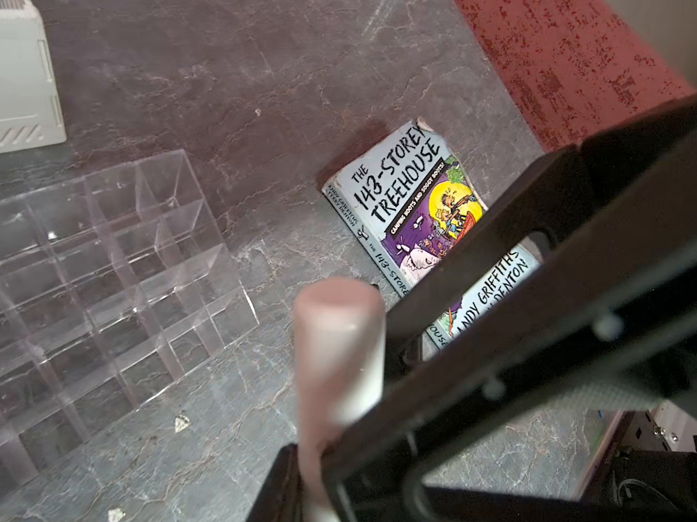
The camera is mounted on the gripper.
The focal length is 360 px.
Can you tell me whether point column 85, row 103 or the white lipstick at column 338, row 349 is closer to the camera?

That's the white lipstick at column 338, row 349.

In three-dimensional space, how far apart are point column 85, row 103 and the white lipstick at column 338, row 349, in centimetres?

It's about 28.1 centimetres.

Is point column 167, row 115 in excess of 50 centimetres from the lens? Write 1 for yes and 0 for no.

0

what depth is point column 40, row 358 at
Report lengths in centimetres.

It's about 18.8 centimetres away.

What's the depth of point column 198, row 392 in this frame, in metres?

I'd say 0.221 metres.

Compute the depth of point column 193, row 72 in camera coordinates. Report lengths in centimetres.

29.8 centimetres or so.

